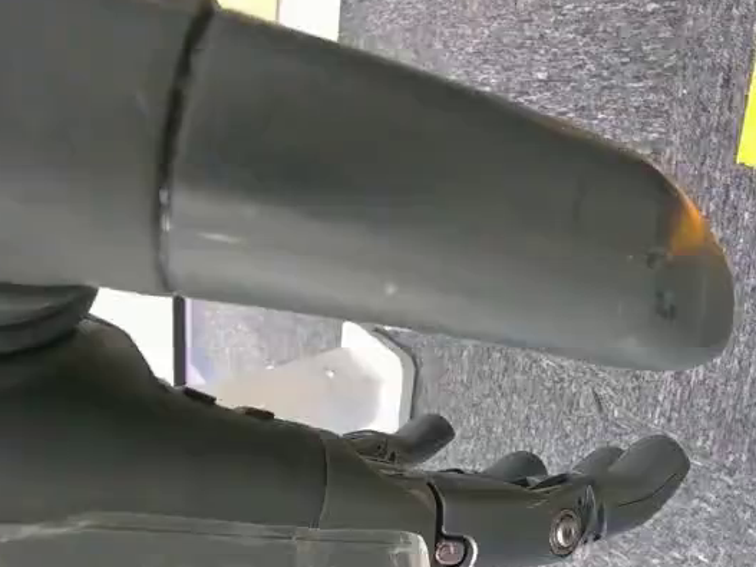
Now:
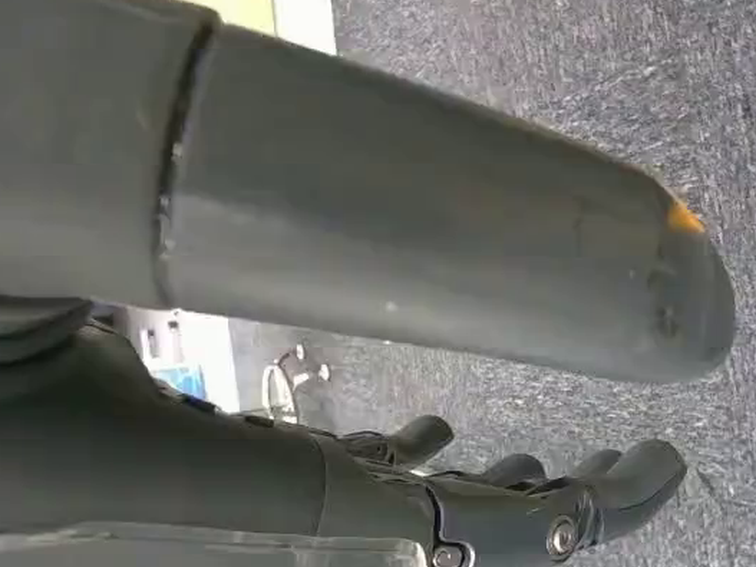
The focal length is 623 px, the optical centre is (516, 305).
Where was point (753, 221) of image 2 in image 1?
[701, 189]
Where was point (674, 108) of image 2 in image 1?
[664, 54]
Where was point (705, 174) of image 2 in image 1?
[672, 129]
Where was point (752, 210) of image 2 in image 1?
[703, 177]
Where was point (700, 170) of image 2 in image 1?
[670, 123]
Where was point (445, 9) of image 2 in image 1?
out of view
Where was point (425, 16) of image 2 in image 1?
out of view
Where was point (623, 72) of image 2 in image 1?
out of view
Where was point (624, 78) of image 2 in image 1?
[627, 6]
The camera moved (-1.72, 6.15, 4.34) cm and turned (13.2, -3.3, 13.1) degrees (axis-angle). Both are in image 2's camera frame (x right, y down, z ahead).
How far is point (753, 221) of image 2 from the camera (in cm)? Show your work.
Same point in image 1: (701, 189)
Lens distortion: small
Corrected for the turn = (701, 189) rotated by (-13.2, 3.3, -13.1) degrees = (721, 289)
Parallax in y = 289 - 221 = 68 px
Pixels from centre = 289 - 305 = -16 px
Depth = (focal length × move down - pixels from centre × move ahead) / parallax = (623 × 6.15 - (-16) × 4.34) / 68 = (3831.45 - (-69.44)) / 68 = 3900.89 / 68 = 57.4 cm
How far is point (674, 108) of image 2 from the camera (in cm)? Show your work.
Same point in image 1: (664, 54)
Lens distortion: small
Corrected for the turn = (664, 54) rotated by (-13.2, 3.3, -13.1) degrees = (649, 177)
Parallax in y = 177 - 108 = 69 px
Pixels from centre = 177 - 305 = -128 px
Depth = (focal length × move down - pixels from centre × move ahead) / parallax = (623 × 6.15 - (-128) × 4.34) / 69 = (3831.45 - (-555.52)) / 69 = 4386.97 / 69 = 63.6 cm
